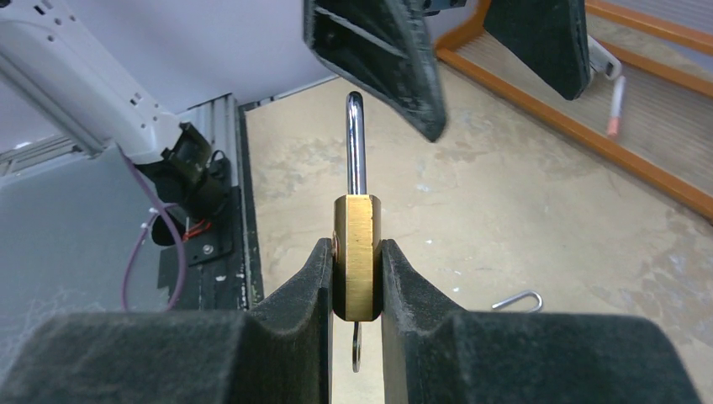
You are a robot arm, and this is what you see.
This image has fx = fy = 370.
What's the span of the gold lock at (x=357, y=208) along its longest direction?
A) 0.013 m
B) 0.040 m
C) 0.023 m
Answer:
B
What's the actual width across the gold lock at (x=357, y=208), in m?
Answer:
0.015 m
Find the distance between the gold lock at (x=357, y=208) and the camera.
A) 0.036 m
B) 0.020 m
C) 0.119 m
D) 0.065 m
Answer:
C
